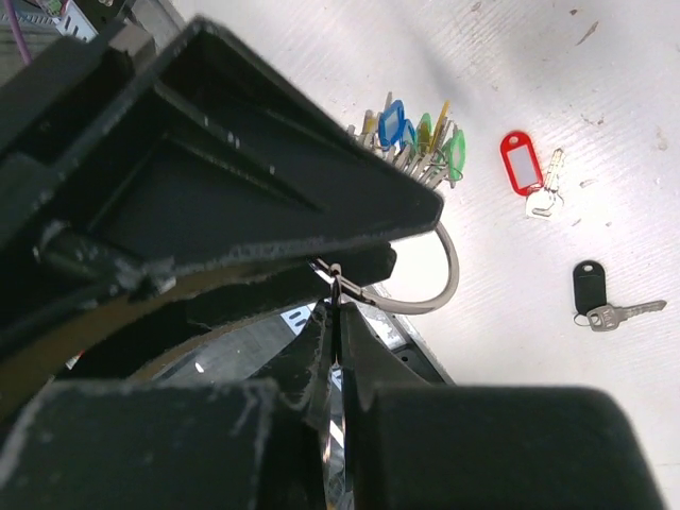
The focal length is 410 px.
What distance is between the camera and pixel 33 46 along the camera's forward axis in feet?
1.401

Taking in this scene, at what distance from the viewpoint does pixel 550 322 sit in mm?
348

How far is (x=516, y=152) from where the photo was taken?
0.994ft

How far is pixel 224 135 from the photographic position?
97mm

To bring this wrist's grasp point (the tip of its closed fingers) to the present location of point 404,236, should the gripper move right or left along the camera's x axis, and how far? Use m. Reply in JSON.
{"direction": "right", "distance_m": 0.018}

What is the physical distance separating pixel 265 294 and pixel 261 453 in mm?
108

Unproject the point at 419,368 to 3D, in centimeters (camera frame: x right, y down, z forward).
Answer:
(7.8, 11.1, 41.5)

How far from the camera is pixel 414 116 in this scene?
320 millimetres

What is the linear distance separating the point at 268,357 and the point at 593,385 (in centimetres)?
33.7

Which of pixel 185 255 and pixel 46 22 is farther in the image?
pixel 46 22

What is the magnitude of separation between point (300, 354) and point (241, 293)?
1.98 inches

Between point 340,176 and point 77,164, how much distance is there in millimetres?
60

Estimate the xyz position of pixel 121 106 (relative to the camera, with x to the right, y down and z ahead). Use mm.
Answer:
(-45, -31, 84)

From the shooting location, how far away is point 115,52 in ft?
0.323

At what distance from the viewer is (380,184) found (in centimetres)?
11.4

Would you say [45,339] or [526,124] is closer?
[45,339]

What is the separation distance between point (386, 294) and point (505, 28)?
0.236 metres

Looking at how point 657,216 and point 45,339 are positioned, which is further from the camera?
point 657,216

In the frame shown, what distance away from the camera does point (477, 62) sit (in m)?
0.290

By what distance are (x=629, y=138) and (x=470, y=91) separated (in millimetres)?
111

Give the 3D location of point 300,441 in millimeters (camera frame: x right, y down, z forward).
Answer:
(-5, 23, 51)

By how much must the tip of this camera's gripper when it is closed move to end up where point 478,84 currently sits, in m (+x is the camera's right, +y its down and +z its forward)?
(0.100, -0.142, 0.146)

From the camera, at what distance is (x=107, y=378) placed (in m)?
0.120

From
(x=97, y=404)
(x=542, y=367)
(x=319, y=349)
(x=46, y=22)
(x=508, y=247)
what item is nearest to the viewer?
(x=97, y=404)

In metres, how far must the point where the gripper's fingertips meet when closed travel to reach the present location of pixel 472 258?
0.230

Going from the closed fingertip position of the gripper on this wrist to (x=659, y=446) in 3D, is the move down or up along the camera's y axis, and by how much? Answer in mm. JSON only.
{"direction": "down", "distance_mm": 147}

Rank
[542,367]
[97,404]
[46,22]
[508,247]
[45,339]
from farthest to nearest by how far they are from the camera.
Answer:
[46,22], [542,367], [508,247], [45,339], [97,404]
